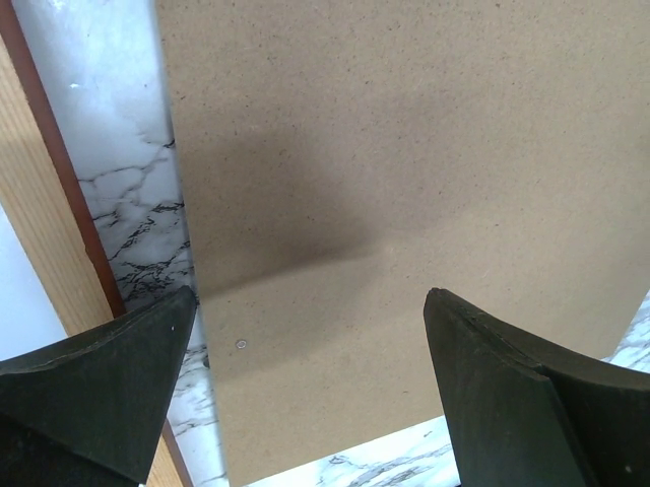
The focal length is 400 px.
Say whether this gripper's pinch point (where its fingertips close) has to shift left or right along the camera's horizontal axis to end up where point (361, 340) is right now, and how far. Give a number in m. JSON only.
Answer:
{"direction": "right", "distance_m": 0.023}

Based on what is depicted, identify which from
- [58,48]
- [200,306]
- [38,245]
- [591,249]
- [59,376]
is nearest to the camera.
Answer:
[59,376]

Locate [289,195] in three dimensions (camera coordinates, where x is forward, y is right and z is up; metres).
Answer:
(0.146, -0.014, 0.019)

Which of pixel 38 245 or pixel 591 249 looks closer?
pixel 38 245

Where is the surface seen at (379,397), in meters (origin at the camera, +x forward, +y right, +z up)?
(0.233, 0.030, -0.088)

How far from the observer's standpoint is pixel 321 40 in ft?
0.403

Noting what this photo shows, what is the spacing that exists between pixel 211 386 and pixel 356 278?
8.2cm

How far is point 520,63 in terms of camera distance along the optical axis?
15.3cm

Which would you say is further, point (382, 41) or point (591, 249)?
point (591, 249)

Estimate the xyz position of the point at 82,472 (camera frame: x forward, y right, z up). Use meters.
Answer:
(0.081, -0.051, -0.046)

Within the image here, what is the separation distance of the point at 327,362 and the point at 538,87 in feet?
0.512

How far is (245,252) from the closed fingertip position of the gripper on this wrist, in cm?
3.0

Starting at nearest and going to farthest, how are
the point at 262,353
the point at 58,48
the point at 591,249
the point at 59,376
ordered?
the point at 59,376 → the point at 58,48 → the point at 262,353 → the point at 591,249

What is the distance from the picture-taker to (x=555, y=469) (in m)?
0.070

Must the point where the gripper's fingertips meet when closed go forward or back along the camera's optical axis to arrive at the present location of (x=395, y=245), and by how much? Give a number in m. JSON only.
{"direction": "forward", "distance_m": 0.028}

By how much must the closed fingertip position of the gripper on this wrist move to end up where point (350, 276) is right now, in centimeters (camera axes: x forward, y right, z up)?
(2.7, 1.7, 0.6)

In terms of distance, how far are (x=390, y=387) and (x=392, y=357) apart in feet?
0.083

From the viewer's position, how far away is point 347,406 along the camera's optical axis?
0.227 m

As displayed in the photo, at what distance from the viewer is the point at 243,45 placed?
116mm

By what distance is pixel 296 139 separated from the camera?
0.446 feet

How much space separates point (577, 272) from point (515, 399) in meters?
0.203

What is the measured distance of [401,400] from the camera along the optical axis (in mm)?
243

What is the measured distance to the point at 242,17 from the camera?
11.2cm

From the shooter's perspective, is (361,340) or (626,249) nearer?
(361,340)

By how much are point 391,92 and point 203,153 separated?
6.8 cm

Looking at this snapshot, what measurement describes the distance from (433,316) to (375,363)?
3.47 inches

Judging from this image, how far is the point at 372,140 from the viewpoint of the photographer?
5.77 inches
